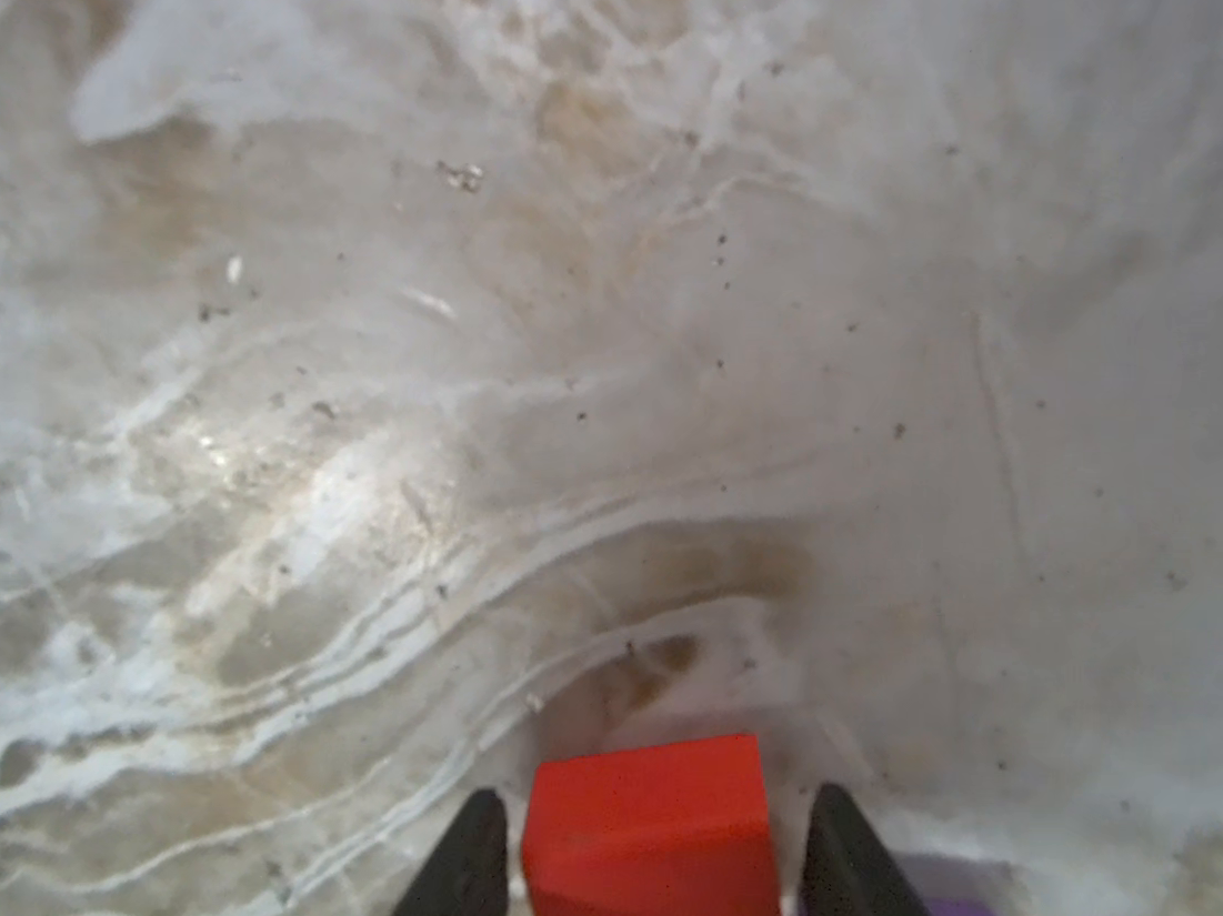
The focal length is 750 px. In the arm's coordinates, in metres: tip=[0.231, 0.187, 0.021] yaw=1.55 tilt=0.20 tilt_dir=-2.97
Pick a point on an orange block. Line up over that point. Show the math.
Orange block: at (648, 858)
Where the gripper would land: (649, 833)
Gap right in the picture ≈ 0.000 m
Gap up in the picture ≈ 0.004 m
Picture right, in the arm's axes = (cos(yaw), sin(yaw)) = (cos(1.55), sin(1.55)) = (0.021, 1.000)
Picture up, in the arm's axes = (-sin(yaw), cos(yaw)) = (-1.000, 0.021)
Move = gap right × picture right + gap up × picture up = 0.000 × (0.021, 1.000) + 0.004 × (-1.000, 0.021) = (-0.004, 0.000) m
Goal = tip + move = (0.231, 0.187) + (-0.004, 0.000) = (0.227, 0.187) m
Distance to move = √((-0.004)² + 0.000²) = 0.004 m
Lined up before the move (within 0.02 m)? 0.004 < 0.02, so yes
